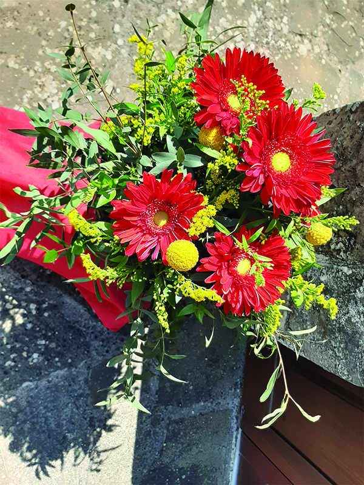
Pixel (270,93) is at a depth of 0.473m.
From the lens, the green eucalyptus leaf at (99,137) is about 0.465m away.
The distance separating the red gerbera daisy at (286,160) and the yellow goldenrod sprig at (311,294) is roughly 0.152m.
